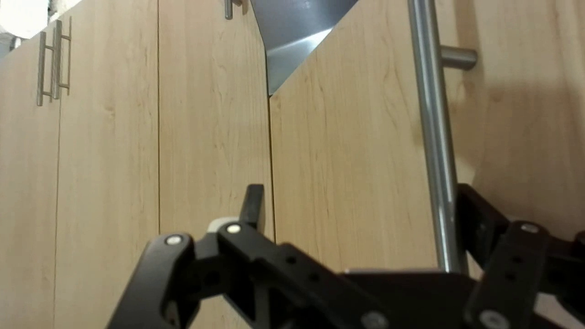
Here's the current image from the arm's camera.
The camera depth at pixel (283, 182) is 0.459 meters.
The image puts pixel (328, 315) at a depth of 0.072 meters.
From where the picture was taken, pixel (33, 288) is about 0.853 meters away.
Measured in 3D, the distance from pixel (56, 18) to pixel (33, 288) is 0.714 meters.
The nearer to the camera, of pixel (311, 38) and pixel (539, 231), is pixel (539, 231).
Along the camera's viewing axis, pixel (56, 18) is 0.908 meters out.
